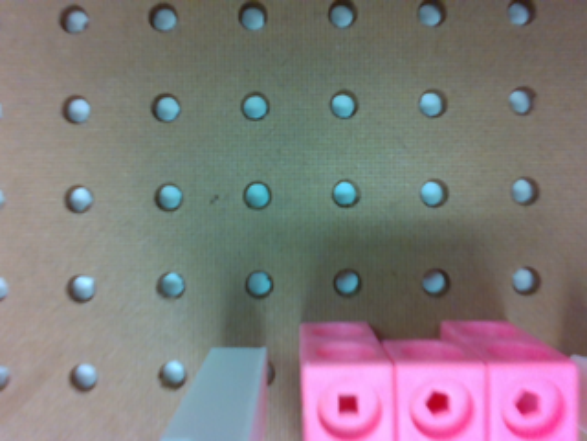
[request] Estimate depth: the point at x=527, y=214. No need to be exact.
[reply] 0.16 m.
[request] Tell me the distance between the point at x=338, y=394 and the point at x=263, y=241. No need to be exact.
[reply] 0.05 m.
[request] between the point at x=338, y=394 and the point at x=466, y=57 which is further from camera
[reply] The point at x=466, y=57.
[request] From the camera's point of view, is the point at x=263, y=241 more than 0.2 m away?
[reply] Nope.
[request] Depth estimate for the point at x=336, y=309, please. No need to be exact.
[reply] 0.16 m.
